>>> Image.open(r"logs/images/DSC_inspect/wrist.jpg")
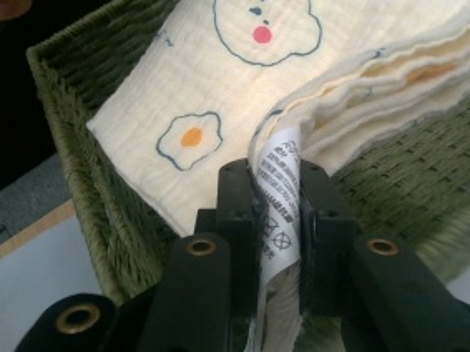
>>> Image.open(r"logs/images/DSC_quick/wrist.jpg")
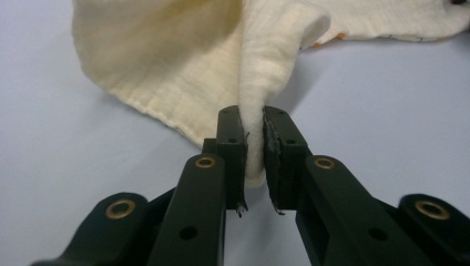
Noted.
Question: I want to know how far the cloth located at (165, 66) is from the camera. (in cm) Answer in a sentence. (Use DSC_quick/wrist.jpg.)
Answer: That's 12.1 centimeters.

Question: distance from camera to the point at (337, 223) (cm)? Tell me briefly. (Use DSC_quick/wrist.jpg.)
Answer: Close to 5.4 centimeters.

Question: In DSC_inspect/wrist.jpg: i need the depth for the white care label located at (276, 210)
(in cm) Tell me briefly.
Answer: Close to 8.4 centimeters.

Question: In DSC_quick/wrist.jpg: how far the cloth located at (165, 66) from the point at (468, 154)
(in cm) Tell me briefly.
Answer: Straight line: 17.1 centimeters.

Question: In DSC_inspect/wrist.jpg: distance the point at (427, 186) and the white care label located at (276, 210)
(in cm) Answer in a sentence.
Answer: I get 19.5 centimeters.

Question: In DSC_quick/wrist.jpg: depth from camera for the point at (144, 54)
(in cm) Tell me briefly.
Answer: Approximately 11.4 centimeters.

